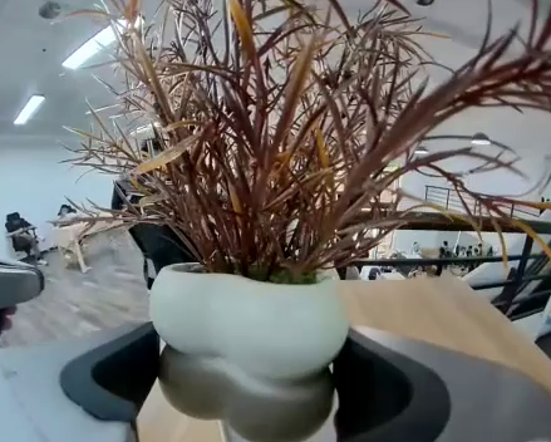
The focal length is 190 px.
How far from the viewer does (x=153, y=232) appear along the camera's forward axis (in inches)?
45.50

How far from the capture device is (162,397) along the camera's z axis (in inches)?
9.96

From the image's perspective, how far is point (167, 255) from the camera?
1.190 metres

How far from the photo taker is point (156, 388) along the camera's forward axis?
267 mm
